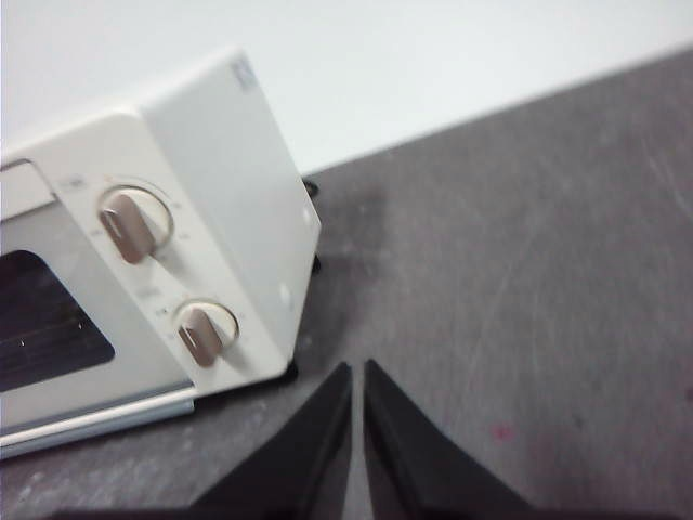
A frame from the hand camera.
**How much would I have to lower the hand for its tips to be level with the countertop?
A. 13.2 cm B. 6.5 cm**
A. 13.2 cm

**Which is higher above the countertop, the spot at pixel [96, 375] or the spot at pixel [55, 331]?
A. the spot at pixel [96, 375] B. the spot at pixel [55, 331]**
B. the spot at pixel [55, 331]

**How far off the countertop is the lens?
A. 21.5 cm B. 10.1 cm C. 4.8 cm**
A. 21.5 cm

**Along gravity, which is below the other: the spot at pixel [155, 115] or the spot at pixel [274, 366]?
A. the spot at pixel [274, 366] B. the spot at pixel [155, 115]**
A. the spot at pixel [274, 366]

